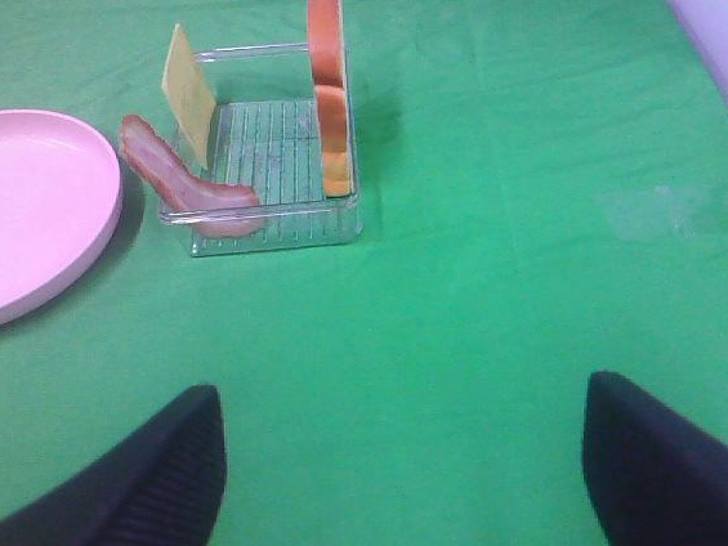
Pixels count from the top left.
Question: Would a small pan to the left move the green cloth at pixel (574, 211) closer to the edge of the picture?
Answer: yes

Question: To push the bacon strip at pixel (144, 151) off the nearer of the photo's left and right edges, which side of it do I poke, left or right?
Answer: right

